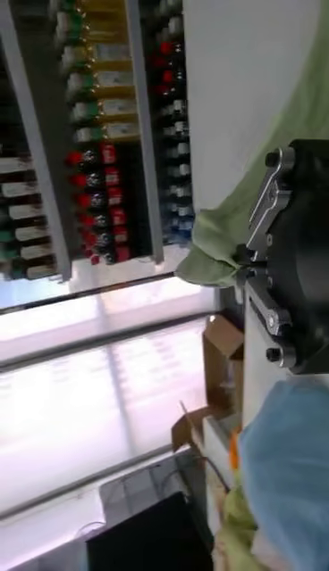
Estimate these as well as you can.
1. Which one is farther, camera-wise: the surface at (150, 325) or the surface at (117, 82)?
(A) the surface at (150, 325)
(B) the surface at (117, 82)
(A) the surface at (150, 325)
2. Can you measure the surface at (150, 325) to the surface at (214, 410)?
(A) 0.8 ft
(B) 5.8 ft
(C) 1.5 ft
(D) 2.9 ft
(D) 2.9 ft
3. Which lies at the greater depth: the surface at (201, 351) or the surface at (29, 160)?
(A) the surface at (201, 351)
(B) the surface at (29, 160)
(A) the surface at (201, 351)
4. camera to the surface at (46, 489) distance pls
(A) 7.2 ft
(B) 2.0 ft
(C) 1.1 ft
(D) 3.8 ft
(A) 7.2 ft
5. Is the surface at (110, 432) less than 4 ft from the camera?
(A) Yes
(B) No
(B) No
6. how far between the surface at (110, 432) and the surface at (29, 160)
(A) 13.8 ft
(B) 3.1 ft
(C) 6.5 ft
(C) 6.5 ft
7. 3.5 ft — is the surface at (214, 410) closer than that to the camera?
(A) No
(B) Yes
(A) No
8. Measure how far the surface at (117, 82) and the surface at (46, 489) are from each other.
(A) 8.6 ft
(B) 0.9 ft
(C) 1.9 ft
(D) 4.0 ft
(A) 8.6 ft
